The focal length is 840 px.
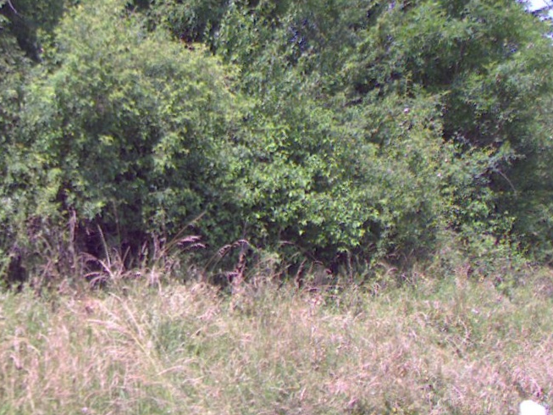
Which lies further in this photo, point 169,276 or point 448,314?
point 448,314

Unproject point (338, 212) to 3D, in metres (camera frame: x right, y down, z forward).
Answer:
(0.77, 0.08, 11.67)

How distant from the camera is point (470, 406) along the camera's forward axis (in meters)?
9.06

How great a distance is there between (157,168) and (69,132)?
1.31 metres

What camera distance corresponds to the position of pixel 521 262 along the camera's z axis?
15.4m

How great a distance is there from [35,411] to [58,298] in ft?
7.84

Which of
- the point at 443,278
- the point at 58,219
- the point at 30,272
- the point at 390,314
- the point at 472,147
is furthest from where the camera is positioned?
the point at 472,147

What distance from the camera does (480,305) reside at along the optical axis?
42.4 feet

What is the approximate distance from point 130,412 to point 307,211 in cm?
519

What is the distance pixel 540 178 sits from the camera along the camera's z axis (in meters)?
18.5

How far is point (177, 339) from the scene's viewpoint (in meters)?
7.37

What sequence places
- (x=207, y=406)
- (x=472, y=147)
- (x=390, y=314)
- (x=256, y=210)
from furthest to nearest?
1. (x=472, y=147)
2. (x=390, y=314)
3. (x=256, y=210)
4. (x=207, y=406)

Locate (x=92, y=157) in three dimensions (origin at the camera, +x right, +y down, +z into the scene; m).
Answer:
(-1.80, -0.49, 8.24)

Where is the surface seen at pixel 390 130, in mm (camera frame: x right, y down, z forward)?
(1609, -1066, 13424)

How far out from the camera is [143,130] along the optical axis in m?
8.86

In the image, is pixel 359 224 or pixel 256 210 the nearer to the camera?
pixel 256 210

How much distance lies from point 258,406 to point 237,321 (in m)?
1.76

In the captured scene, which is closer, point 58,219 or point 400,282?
point 58,219

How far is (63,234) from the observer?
8.03 metres

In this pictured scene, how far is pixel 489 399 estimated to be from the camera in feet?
31.5

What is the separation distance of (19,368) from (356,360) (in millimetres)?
4220

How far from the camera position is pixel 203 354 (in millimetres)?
7486

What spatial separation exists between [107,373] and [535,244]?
14.2 m
